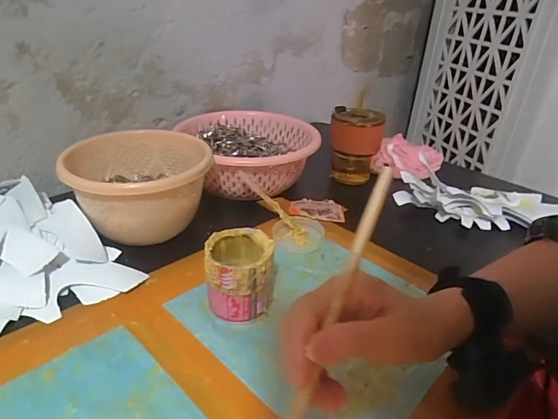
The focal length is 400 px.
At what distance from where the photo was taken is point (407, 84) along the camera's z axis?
114.0cm

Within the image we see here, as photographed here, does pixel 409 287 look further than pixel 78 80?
No

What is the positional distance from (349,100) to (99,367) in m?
0.871

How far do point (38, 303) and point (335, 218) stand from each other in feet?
1.221

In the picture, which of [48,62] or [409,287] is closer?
[409,287]

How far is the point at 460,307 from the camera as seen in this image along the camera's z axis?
296 mm

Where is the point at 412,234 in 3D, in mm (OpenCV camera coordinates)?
(188, 35, 574)

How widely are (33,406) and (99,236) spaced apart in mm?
195

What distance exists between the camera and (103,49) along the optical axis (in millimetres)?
548

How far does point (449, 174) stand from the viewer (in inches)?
28.60

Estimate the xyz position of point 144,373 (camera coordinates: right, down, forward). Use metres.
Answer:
(-0.113, 0.138, 0.337)

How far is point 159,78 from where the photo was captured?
2.065 feet

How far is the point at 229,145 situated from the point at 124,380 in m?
0.423

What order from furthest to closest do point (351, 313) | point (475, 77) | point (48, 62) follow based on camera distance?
point (475, 77)
point (48, 62)
point (351, 313)

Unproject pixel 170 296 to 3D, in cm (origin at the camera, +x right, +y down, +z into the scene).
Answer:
(-11.5, 9.2, 42.4)

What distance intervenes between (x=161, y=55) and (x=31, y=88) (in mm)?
190

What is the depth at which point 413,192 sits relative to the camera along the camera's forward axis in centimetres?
59.5

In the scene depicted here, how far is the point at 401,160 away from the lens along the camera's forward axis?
0.688 metres

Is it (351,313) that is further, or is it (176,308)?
(176,308)

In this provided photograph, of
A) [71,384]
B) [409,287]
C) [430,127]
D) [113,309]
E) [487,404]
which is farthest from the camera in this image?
[430,127]

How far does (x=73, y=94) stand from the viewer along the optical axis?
0.551 m

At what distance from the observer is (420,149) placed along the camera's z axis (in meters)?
0.723

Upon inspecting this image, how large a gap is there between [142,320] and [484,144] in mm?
779
